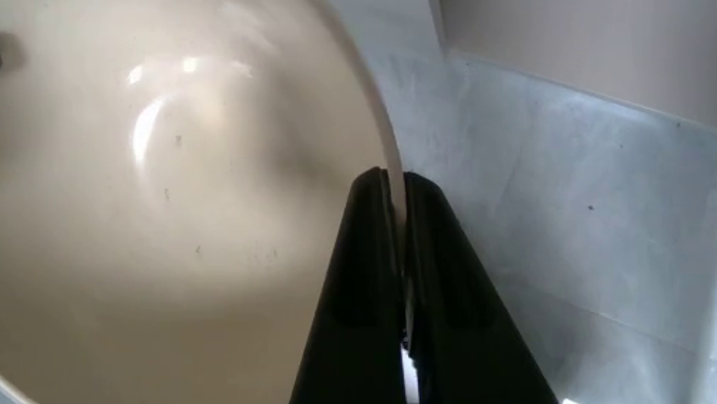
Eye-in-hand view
Would point (x=47, y=376) be farther from the viewpoint than the bowl at (x=152, y=187)?
[1] Yes
[2] No
Answer:
2
Which one is deeper in the image, point (x=112, y=234) or point (x=653, y=125)?
[1] point (x=112, y=234)
[2] point (x=653, y=125)
Answer:
2
Who's closer to the camera, point (x=553, y=132) or point (x=292, y=132)?
[1] point (x=553, y=132)
[2] point (x=292, y=132)
Answer:
2
distance camera point (x=343, y=173)
[1] 408 millimetres
[2] 102 millimetres
[3] 257 millimetres
[4] 161 millimetres
Answer:
4
What's the 3D distance point (x=292, y=132) to the bowl at (x=152, y=187)?
[1] 67 millimetres
[2] 39 millimetres
[3] 13 millimetres
[4] 22 millimetres
Answer:
1
Determine whether point (x=211, y=166) is located at a distance greater than 97 millimetres from the camera.
[1] No
[2] Yes
Answer:
2
